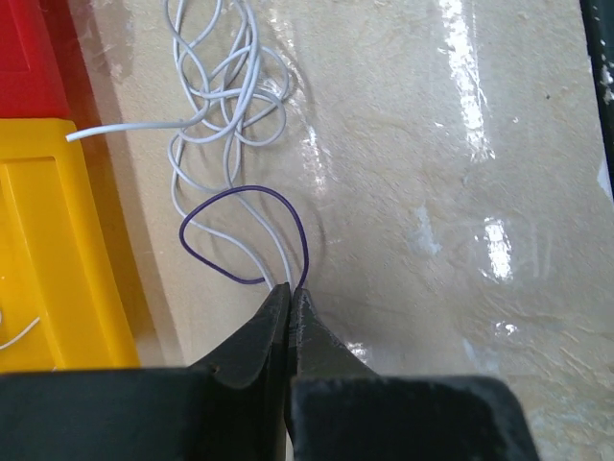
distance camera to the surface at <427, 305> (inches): 6.2
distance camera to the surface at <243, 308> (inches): 6.9
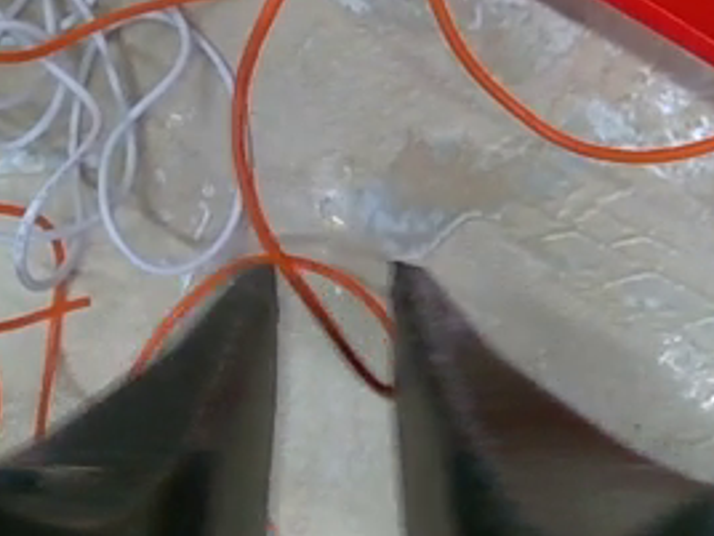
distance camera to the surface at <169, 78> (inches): 7.9
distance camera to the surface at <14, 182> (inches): 8.2
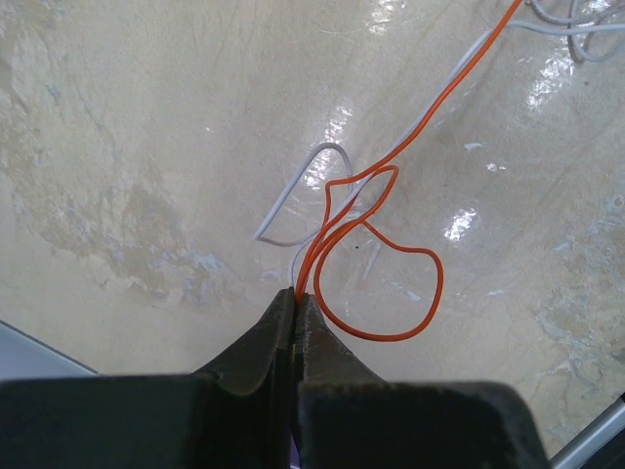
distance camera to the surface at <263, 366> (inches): 3.0
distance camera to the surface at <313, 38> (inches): 7.3
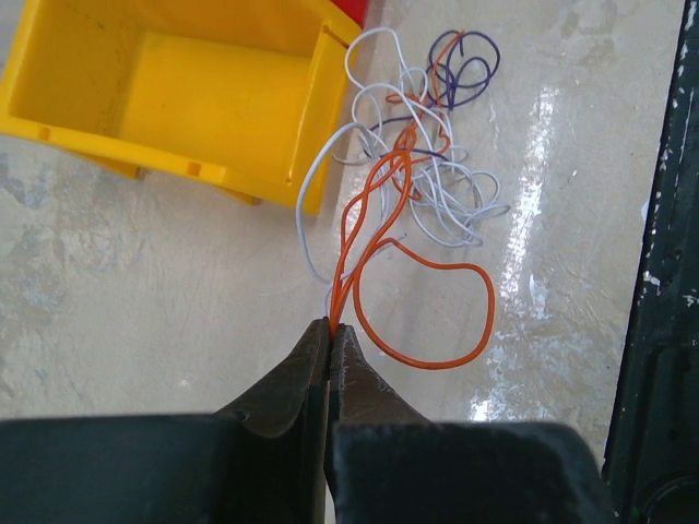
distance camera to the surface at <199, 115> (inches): 11.8
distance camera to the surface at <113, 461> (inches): 1.2
